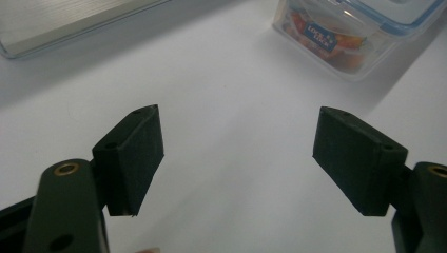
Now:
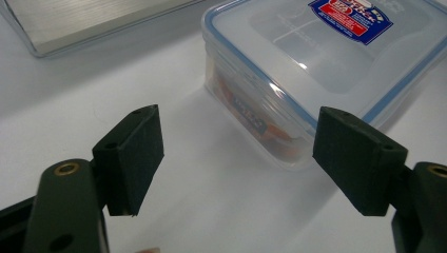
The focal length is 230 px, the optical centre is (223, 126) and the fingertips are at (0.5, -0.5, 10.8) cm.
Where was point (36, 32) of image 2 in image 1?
[6, 32]
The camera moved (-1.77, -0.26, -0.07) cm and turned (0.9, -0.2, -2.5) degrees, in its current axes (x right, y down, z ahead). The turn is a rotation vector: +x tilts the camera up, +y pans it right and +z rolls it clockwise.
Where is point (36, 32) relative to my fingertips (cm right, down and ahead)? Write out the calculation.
Same point in image 1: (6, 32)
Lens distortion: small
Corrected for the turn = (6, 32) rotated by (-0.9, 0.2, 2.5) degrees = (13, 27)
Shift in x = 13 - 36 = -23 px
Pixels from centre = 13 - 223 = -210 px
Depth = (focal length * move right - pixels from centre * move ahead) / shift = (230 * (-1.77) - (-210) * (-0.07)) / (-23) = (-407.1 - 14.7) / (-23) = -421.8 / (-23) = 18.3 cm
Right of the camera ~ -15.1 cm
Down from the camera ~ -7.6 cm
Offset = (right, down, depth) - fingertips = (-15.1, -7.6, 18.3) - (0.5, -0.5, 10.8) = (-15.6, -7.1, 7.5) cm
If I closed now, would that point be between the fingertips? no
